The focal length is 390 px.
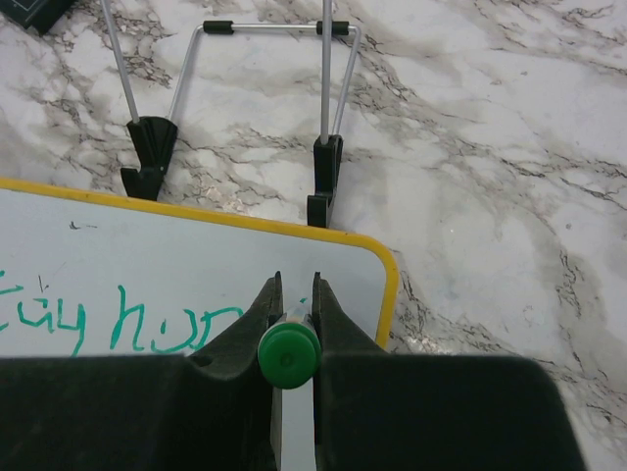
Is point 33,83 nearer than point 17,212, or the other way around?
point 17,212

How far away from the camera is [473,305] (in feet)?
0.82

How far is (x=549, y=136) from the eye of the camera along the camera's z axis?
0.884ft

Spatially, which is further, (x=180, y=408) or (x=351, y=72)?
(x=351, y=72)

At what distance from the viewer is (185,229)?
19.1cm

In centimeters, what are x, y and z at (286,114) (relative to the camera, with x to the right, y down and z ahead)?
(-2.4, -9.9, 31.0)

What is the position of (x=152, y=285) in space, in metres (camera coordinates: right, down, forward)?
(-0.084, 0.024, 0.198)

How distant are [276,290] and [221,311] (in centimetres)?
7.6

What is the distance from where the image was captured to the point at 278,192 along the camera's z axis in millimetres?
294

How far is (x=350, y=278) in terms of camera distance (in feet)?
0.60

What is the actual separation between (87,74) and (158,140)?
13.4 cm

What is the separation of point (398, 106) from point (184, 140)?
0.577 ft

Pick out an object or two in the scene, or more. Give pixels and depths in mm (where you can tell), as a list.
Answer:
- writing [138, 322]: 202 mm
- green marker [288, 353]

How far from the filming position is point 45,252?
7.90 inches

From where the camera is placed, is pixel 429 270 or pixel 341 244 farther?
pixel 429 270

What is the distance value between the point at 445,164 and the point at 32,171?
0.35 meters

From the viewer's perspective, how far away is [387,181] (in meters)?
0.28

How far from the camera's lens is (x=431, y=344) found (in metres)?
0.25
